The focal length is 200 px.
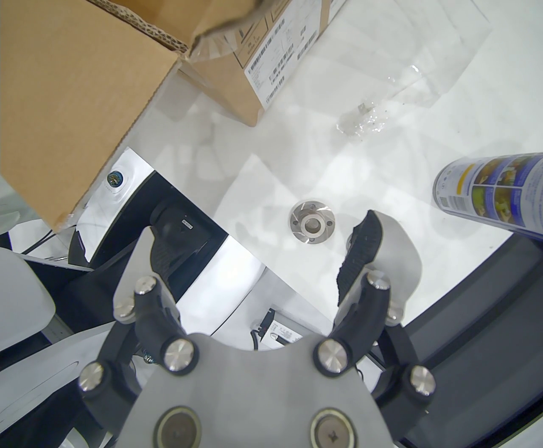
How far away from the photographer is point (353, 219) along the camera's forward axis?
255 mm

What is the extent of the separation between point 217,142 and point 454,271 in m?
0.352

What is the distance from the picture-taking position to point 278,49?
0.172 meters

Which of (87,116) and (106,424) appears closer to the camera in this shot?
(106,424)

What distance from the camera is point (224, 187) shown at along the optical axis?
11.27 inches

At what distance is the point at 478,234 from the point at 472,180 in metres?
0.106

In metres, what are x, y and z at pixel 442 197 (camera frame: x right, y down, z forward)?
(0.199, -0.019, 0.212)

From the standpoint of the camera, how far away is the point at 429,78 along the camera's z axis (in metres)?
0.210

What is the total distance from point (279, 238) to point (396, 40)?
0.274 m

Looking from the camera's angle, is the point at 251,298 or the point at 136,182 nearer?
the point at 136,182

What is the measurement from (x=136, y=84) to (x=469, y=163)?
287mm

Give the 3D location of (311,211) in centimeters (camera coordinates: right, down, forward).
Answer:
(6.0, -0.4, 25.8)

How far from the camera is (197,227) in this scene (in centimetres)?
69.6

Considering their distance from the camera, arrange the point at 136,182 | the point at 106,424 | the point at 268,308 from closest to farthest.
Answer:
the point at 106,424 → the point at 136,182 → the point at 268,308

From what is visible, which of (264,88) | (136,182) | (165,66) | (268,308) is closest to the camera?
(165,66)

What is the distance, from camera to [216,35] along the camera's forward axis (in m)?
0.108

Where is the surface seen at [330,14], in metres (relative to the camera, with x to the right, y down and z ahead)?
(0.072, -0.216, 0.202)

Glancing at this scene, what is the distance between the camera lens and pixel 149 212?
699mm

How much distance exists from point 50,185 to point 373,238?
176mm

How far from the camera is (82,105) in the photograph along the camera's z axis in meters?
0.109

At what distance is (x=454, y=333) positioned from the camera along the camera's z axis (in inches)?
28.50

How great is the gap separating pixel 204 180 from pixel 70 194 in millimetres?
185
